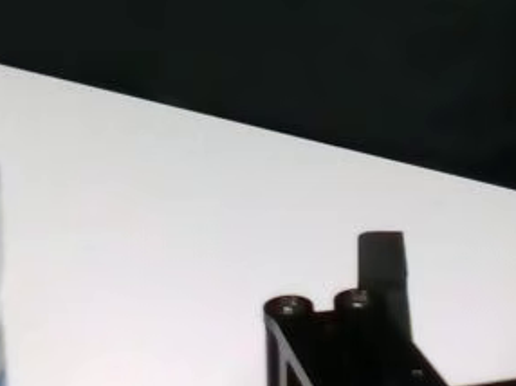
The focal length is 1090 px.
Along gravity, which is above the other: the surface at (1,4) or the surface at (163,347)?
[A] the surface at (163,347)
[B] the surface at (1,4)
B
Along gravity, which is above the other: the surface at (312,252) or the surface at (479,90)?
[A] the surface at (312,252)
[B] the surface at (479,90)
B
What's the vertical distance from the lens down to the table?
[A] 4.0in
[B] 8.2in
B
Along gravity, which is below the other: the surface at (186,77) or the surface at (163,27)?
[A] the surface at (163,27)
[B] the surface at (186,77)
B
